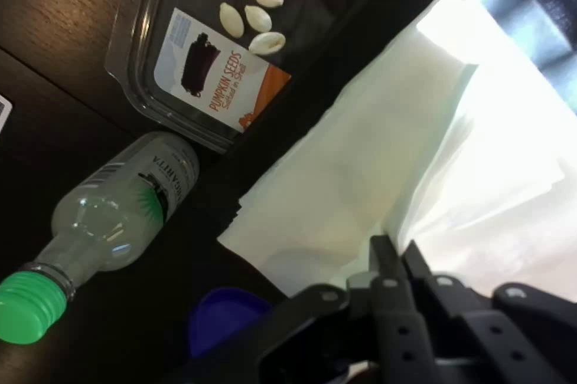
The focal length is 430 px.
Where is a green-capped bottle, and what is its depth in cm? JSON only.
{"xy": [119, 194], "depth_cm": 22.0}
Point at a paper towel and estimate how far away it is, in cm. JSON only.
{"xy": [527, 236], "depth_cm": 19.4}
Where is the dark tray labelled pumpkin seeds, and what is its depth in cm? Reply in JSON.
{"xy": [221, 71], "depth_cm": 26.9}
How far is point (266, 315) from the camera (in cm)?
11.2
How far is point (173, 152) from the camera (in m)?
0.274
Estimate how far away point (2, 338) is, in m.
0.172
